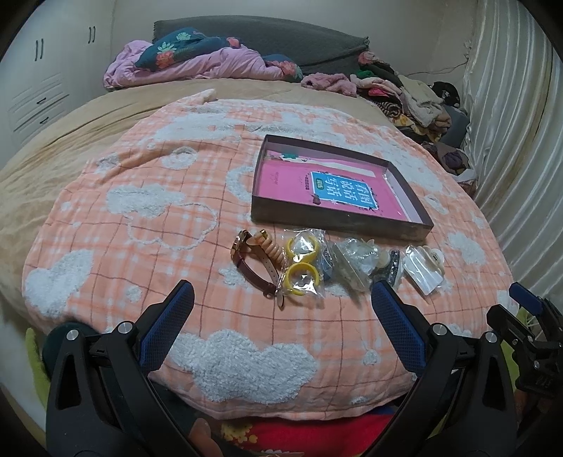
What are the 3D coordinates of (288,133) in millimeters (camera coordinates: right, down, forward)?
(20, -241, 545)

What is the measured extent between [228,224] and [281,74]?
4.926 feet

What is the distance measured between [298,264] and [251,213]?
103 mm

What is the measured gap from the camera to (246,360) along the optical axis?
18.6 centimetres

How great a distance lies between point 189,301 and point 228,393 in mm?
155

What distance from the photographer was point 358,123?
773 mm

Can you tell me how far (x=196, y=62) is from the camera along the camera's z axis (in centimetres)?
108.7

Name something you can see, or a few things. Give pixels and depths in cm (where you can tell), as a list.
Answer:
- shallow dark cardboard box tray (338, 225): 30.2 cm
- beige spiral hair tie (273, 248)
- brown leather strap (252, 269): 24.1 cm

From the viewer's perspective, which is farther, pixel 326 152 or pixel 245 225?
pixel 326 152

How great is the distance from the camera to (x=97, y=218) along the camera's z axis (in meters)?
0.241

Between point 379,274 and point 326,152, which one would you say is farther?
point 326,152

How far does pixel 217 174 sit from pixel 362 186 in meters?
0.280

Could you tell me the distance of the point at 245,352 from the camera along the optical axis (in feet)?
0.622

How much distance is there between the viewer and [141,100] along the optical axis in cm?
74.3

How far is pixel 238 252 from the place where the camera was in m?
0.245

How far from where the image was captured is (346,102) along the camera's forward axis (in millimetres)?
1122

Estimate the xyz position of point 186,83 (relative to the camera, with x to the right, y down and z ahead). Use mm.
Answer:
(-579, -860, 1035)

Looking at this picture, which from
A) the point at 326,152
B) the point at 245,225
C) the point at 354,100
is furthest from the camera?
the point at 354,100
